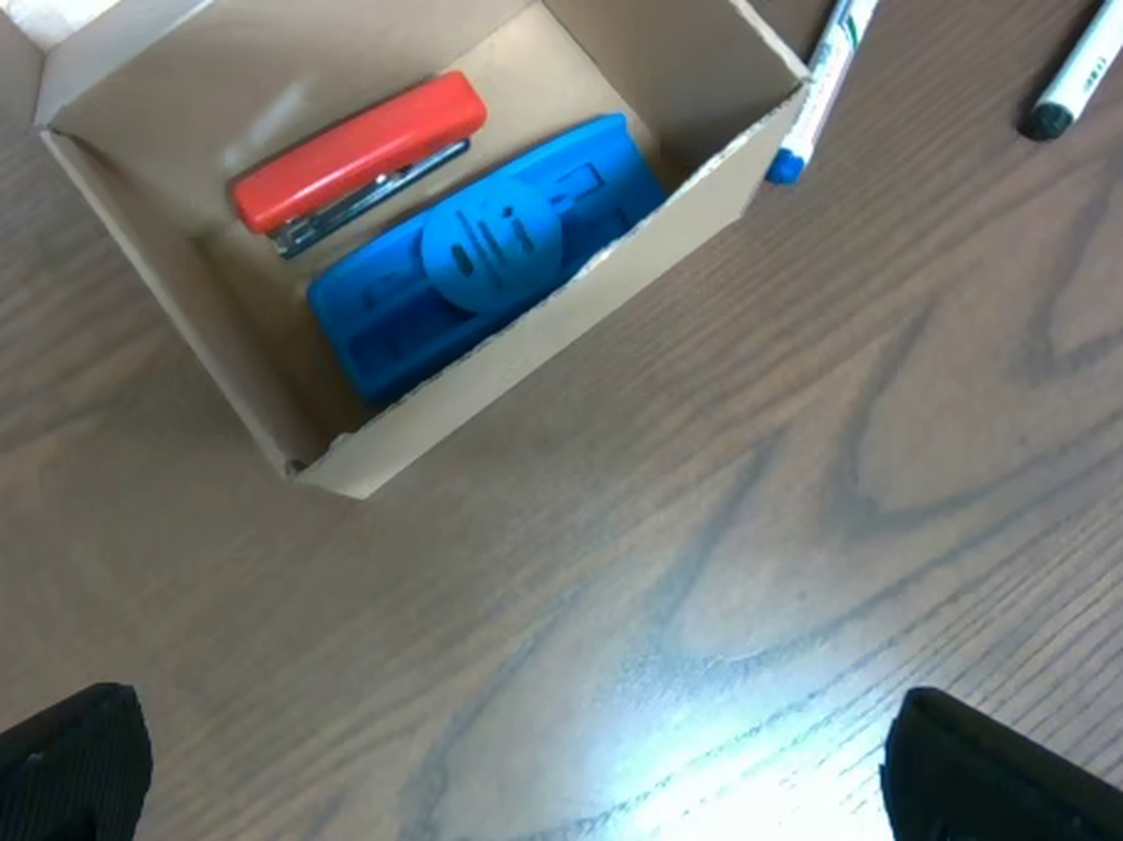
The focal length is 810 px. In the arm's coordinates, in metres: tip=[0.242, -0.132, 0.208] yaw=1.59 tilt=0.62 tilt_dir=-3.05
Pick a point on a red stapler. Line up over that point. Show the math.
Red stapler: at (359, 152)
Going straight down, the gripper lands at: (531, 626)
Gap right in the picture: about -0.066 m
Gap up in the picture: about 0.176 m
Picture right, in the arm's axes = (cos(yaw), sin(yaw)) = (cos(1.59), sin(1.59)) = (-0.019, 1.000)
Picture up, in the arm's axes = (-sin(yaw), cos(yaw)) = (-1.000, -0.019)
Move = gap right * picture right + gap up * picture up = -0.066 * (-0.019, 1.000) + 0.176 * (-1.000, -0.019) = (-0.175, -0.069) m
Goal = tip + move = (0.242, -0.132) + (-0.175, -0.069) = (0.067, -0.201) m
Length of the move = sqrt((-0.175)^2 + (-0.069)^2) = 0.188 m
Lined up before the move (within 0.02 m)? 0.188 >= 0.02, so no
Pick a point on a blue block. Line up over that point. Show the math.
Blue block: at (483, 248)
Going straight down, the gripper lands at: (531, 626)
Gap right in the picture: about -0.018 m
Gap up in the picture: about 0.140 m
Picture right, in the arm's axes = (cos(yaw), sin(yaw)) = (cos(1.59), sin(1.59)) = (-0.019, 1.000)
Picture up, in the arm's axes = (-sin(yaw), cos(yaw)) = (-1.000, -0.019)
Move = gap right * picture right + gap up * picture up = -0.018 * (-0.019, 1.000) + 0.140 * (-1.000, -0.019) = (-0.140, -0.021) m
Goal = tip + move = (0.242, -0.132) + (-0.140, -0.021) = (0.102, -0.153) m
Length of the move = sqrt((-0.140)^2 + (-0.021)^2) = 0.142 m
Lined up before the move (within 0.02 m)? 0.142 >= 0.02, so no
